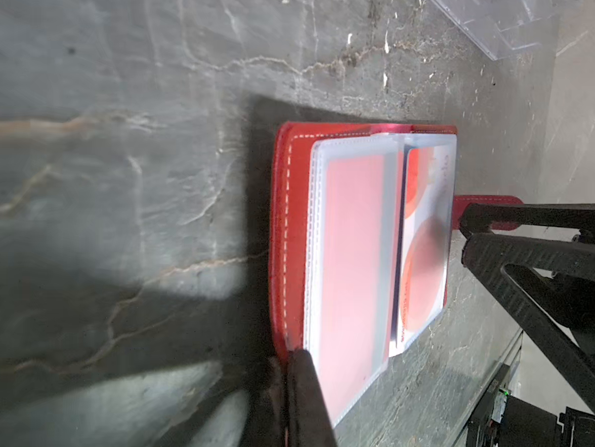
Out of the surface at [343, 151] and the surface at [169, 268], the one further from the camera is the surface at [343, 151].
In the comparison between the surface at [327, 11] and the surface at [508, 406], the closer to the camera is the surface at [327, 11].
The surface at [343, 274] lies at roughly 11.4 centimeters from the camera.
Looking through the camera, the surface at [484, 136] is about 27.9 centimeters away.
The depth of the surface at [93, 146] is 6.1 centimeters.
